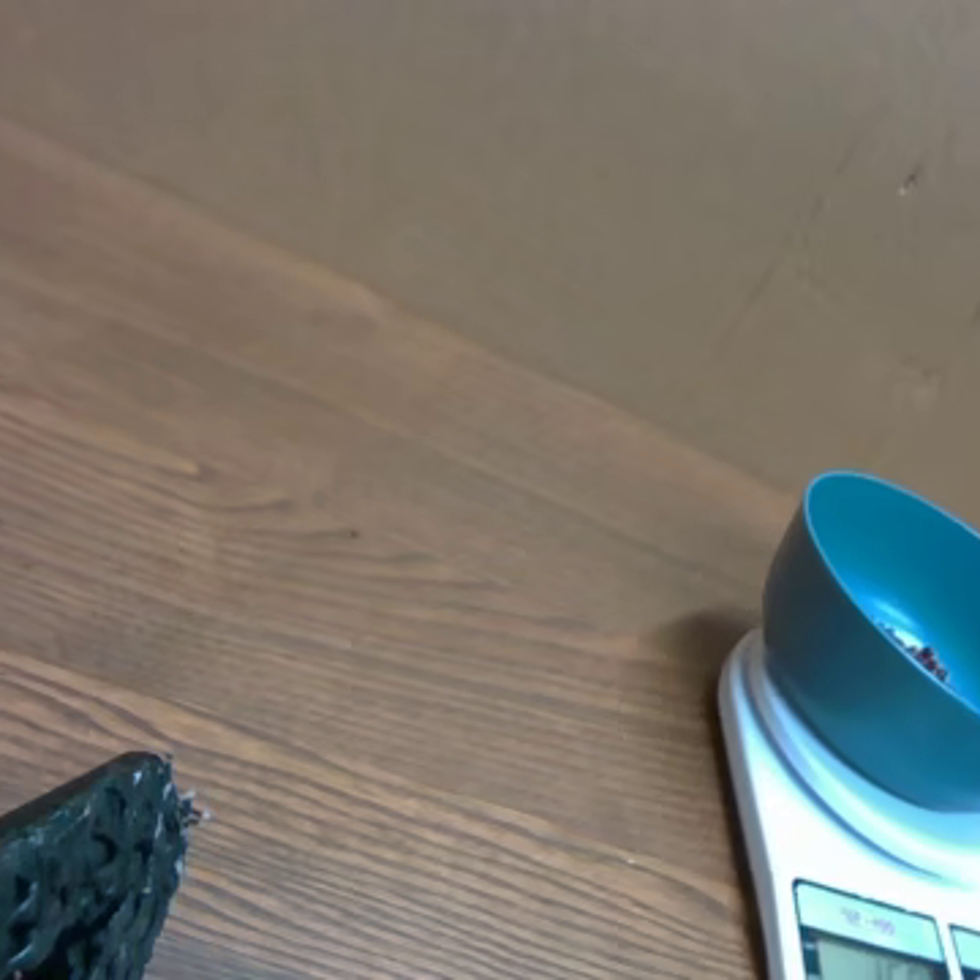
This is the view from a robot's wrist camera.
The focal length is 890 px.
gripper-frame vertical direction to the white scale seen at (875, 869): Down.
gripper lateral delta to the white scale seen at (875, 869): Right: 3.9 in.
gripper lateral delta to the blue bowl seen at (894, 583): Right: 5.7 in.
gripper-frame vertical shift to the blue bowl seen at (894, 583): Down: 6.7 in.
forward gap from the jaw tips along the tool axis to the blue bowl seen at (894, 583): 12.6 in.
